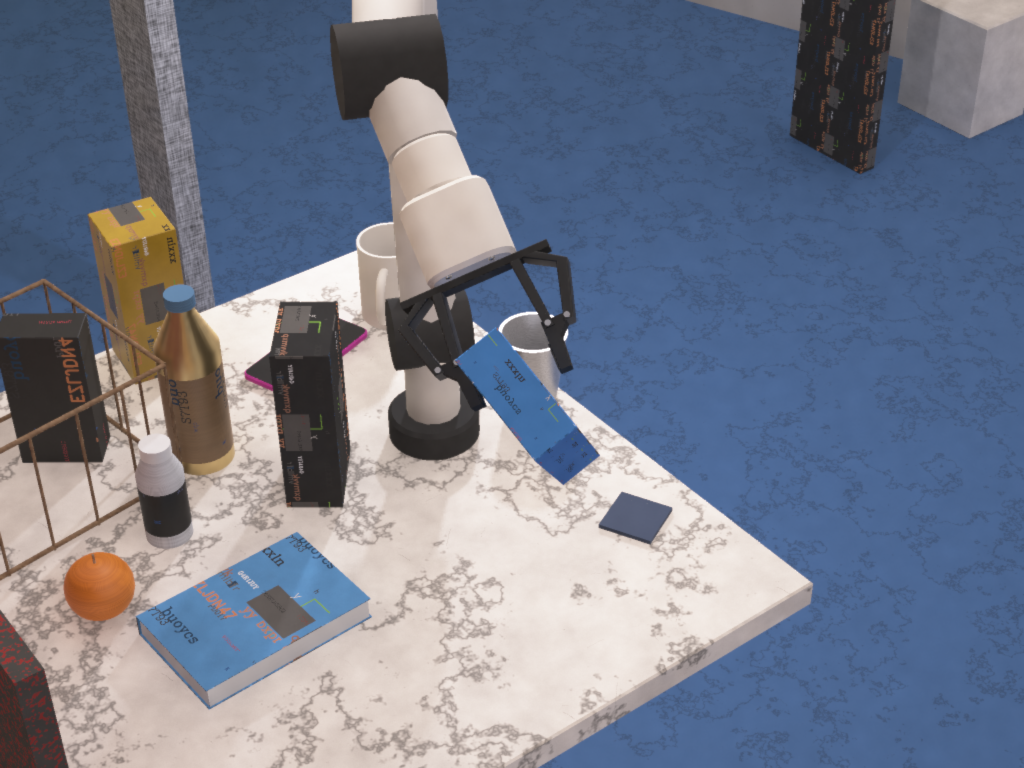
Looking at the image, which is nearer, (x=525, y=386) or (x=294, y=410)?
(x=525, y=386)

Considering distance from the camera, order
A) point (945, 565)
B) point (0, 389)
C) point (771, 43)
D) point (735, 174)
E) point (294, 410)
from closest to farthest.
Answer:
point (294, 410), point (945, 565), point (0, 389), point (735, 174), point (771, 43)

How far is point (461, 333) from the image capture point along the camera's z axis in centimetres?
171.6

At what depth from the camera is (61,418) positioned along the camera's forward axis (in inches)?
63.89

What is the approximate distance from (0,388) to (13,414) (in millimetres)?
1492

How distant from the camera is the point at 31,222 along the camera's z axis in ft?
11.950

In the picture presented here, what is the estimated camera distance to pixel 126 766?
147.4 centimetres

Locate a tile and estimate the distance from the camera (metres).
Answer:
(635, 517), 1.712 metres

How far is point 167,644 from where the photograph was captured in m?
1.554

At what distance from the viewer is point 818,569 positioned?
277.9 centimetres

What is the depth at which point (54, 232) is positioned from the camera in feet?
11.844

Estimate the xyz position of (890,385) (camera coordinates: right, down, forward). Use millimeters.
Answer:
(687, 3, 3162)

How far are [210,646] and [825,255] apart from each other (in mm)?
2208

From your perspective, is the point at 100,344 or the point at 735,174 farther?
the point at 735,174

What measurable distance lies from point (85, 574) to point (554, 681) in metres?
0.435

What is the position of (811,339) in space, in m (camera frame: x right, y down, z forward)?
(0.563, -0.084, 3.278)

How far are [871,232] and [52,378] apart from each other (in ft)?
7.277

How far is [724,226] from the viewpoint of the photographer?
3.599m
